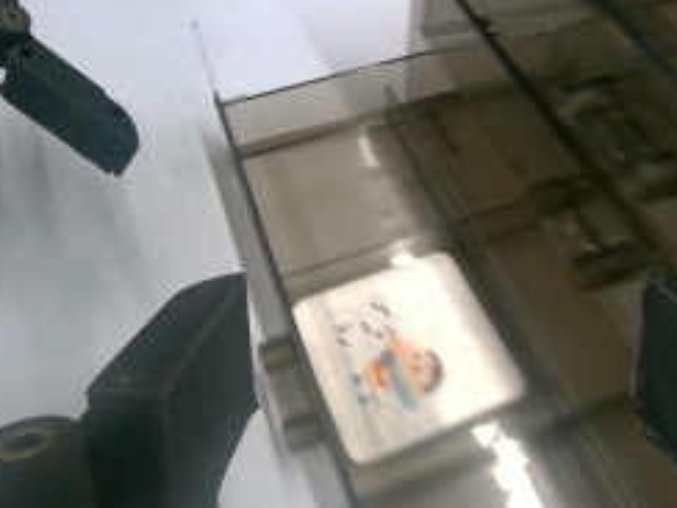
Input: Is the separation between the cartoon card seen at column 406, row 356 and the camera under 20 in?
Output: yes
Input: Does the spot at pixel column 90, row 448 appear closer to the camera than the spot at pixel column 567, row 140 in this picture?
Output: yes
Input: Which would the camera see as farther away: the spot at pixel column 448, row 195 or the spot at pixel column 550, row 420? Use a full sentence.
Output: Comparing how far the spot at pixel column 448, row 195 and the spot at pixel column 550, row 420 are from the camera, the farther is the spot at pixel column 448, row 195.
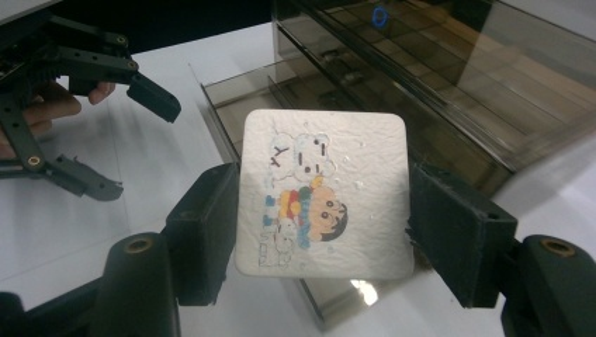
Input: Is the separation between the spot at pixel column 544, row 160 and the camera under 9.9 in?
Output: yes
